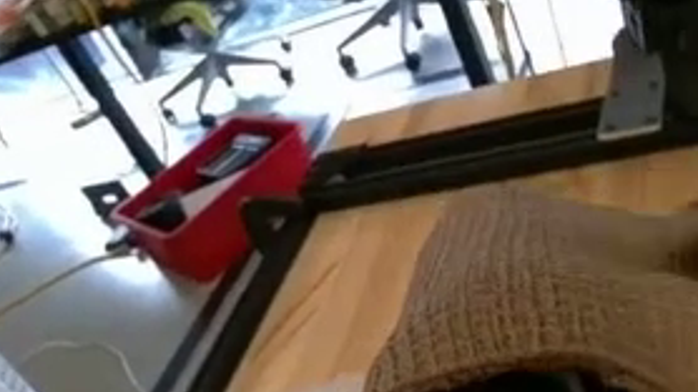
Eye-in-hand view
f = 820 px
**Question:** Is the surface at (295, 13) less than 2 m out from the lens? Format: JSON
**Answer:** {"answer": false}

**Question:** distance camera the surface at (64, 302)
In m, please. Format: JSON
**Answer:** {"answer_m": 2.971}

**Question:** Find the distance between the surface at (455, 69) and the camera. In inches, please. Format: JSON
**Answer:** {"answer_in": 122.1}

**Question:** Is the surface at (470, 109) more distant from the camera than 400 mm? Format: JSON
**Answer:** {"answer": true}

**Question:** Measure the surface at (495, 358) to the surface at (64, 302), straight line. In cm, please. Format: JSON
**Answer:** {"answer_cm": 309.0}

